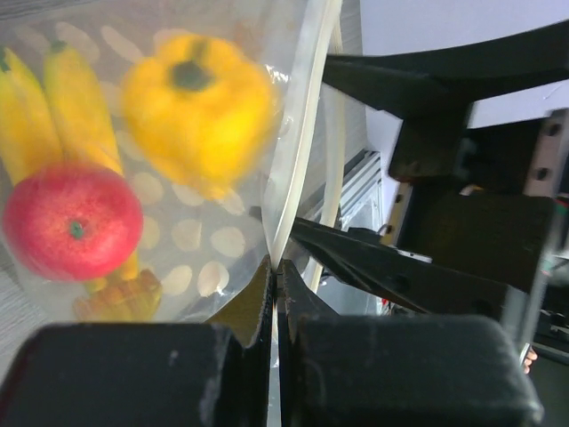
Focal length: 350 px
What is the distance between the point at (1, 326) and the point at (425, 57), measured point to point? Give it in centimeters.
36.6
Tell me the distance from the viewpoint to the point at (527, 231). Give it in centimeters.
13.8
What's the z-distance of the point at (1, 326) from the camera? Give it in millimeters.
286
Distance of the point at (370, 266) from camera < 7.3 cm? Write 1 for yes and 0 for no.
0
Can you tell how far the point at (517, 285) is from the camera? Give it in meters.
0.136
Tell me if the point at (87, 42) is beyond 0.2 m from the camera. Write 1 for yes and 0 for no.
1
